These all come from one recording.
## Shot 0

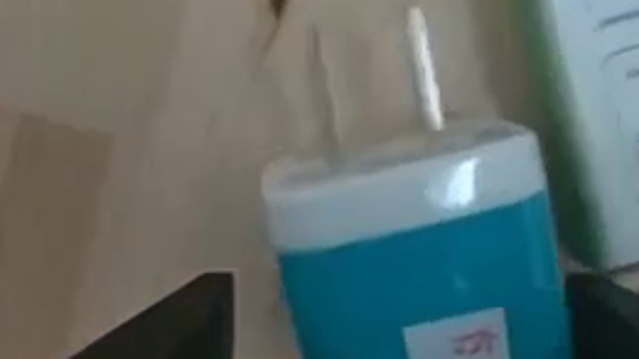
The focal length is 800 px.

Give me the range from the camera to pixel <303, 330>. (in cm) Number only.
9.5
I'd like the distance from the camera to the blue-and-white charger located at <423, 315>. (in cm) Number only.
9.0
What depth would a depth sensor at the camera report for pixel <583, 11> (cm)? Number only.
10.0
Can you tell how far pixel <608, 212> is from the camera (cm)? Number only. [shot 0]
10.4
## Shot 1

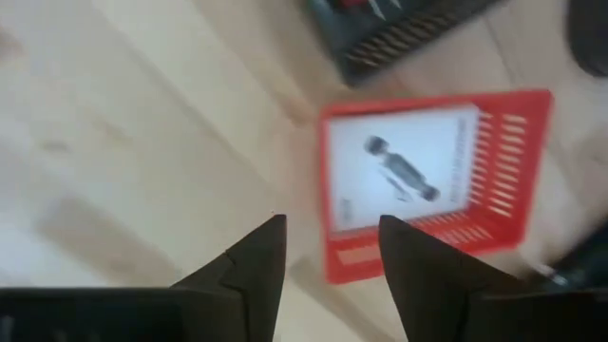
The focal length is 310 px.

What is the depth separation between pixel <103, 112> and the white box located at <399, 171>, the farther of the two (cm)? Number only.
5.6
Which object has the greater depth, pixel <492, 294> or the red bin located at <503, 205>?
red bin located at <503, 205>
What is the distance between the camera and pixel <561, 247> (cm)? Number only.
32.7
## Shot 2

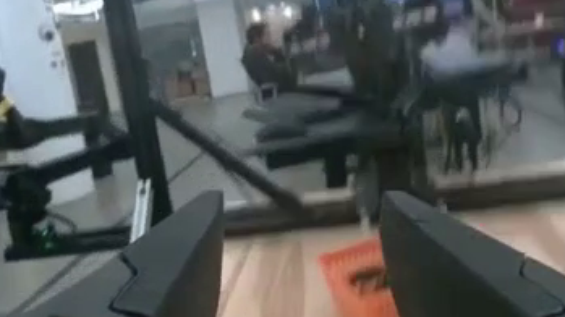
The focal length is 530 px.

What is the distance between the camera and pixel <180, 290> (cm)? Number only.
6.9
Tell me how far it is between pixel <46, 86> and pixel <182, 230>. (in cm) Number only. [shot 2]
417.4
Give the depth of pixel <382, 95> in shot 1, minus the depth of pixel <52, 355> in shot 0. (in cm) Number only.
10.7
